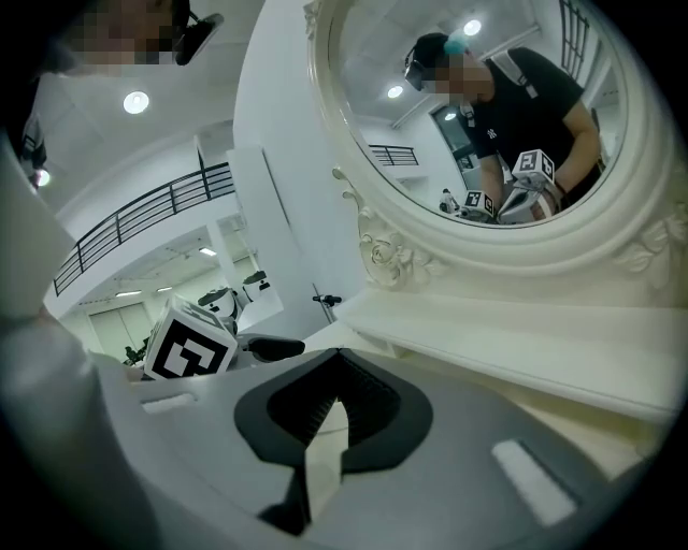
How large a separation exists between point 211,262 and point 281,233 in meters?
3.72

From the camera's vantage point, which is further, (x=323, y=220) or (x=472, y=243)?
(x=323, y=220)

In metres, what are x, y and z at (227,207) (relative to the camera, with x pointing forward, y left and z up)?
(2.692, 2.253, 1.211)

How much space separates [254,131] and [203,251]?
3621mm

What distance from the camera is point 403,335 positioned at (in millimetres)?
211

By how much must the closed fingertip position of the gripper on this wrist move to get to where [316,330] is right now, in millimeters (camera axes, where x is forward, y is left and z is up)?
(974, 172, -369)

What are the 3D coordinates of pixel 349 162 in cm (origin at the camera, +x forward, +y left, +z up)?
(30.1, -1.6, 22.1)

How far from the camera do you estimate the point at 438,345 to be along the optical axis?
16.6cm

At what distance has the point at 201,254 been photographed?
327.7cm

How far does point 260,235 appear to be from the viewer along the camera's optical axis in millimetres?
939

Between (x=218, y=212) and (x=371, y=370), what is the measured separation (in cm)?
369.9

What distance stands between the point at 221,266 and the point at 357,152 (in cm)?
324.9

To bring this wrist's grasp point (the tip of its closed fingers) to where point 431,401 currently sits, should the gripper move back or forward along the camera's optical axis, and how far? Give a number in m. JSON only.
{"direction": "back", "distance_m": 0.056}

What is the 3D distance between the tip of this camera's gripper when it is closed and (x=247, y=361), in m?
0.11

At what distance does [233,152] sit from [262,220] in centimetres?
55.1

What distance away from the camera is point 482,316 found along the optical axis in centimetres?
17.3

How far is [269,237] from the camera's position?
3.143 feet

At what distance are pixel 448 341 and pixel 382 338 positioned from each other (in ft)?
0.33

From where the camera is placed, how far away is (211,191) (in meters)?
2.69

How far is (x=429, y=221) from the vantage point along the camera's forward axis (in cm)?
21.9

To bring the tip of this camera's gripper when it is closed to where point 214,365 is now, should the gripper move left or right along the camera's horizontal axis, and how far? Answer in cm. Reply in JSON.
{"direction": "left", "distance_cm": 10.0}

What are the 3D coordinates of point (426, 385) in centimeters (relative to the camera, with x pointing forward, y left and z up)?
(6.1, -3.9, -5.4)

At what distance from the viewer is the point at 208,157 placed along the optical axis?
108.45 inches

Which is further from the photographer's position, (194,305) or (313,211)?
(313,211)

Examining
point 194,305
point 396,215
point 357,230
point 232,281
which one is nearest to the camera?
point 194,305

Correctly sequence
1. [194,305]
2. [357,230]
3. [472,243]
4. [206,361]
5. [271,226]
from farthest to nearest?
[271,226], [357,230], [472,243], [194,305], [206,361]

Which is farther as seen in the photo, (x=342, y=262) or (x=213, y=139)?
(x=213, y=139)
